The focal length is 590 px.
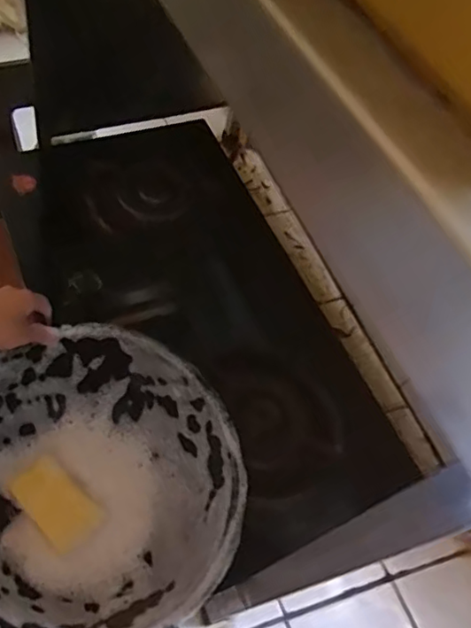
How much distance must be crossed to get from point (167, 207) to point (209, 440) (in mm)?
373

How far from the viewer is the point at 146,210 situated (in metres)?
0.874

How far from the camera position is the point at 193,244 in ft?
2.869

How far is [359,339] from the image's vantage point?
0.968m

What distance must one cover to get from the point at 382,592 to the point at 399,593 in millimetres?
22

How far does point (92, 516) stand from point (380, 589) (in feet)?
1.262

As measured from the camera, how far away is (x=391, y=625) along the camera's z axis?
0.780 m

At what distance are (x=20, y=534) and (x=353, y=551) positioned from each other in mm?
421

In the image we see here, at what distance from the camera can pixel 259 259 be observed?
2.843 ft

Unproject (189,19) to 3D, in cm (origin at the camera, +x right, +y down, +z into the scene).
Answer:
(-8.2, -49.6, 96.7)

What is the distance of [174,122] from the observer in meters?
1.043

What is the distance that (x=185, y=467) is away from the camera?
0.683 m

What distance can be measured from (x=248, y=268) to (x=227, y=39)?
435 mm

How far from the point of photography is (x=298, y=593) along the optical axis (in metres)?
0.767

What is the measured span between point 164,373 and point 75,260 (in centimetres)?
29.5

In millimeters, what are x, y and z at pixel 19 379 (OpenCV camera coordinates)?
(-257, 76, 665)

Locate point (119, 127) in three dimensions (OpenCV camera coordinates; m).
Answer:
(-0.211, -0.334, 1.016)

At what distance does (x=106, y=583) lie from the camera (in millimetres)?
617
